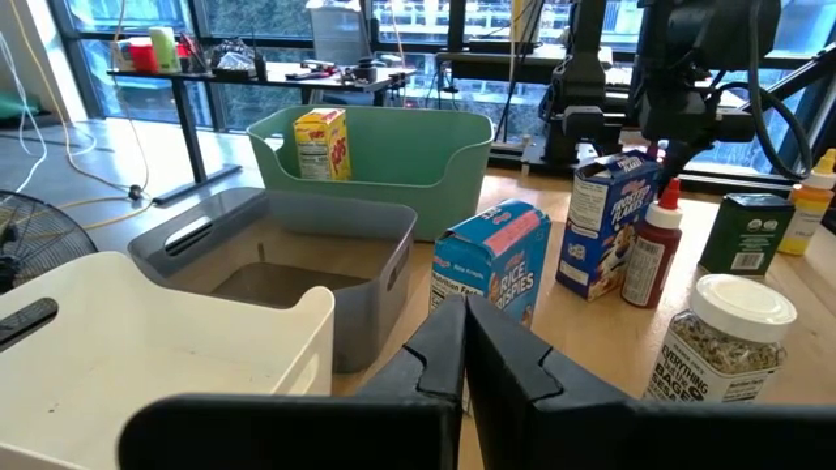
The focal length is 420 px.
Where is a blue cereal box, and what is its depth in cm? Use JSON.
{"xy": [614, 188], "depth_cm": 34.8}
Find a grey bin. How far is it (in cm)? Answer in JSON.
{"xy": [263, 243], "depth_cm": 44.0}
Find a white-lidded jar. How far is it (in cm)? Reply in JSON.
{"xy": [721, 358], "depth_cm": 21.8}
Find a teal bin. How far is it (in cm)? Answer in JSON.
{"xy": [419, 149], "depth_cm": 59.3}
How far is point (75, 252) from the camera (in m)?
1.39
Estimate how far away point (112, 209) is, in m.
2.44
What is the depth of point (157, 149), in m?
3.43
